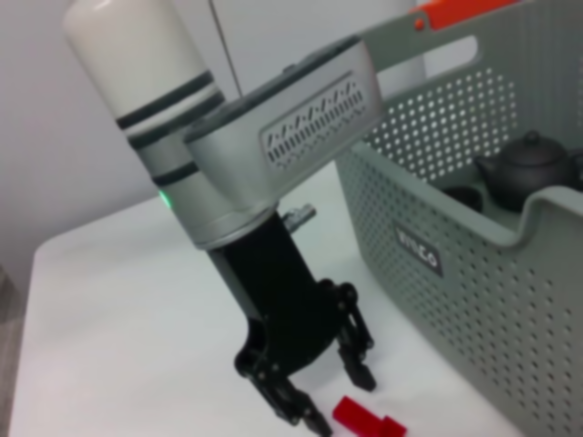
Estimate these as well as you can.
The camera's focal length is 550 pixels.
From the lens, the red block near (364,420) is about 37.0 cm away.
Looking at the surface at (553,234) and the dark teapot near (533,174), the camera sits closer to the surface at (553,234).
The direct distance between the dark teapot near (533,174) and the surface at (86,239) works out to 53.4 cm.
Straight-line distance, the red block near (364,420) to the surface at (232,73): 52.3 cm.
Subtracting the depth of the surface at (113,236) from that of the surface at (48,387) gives -20.5 cm.
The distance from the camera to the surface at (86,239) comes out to 71.5 cm.
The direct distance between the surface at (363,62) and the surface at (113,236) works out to 50.3 cm.
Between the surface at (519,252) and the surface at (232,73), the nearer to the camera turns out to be the surface at (519,252).
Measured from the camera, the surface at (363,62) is 28.4 cm away.
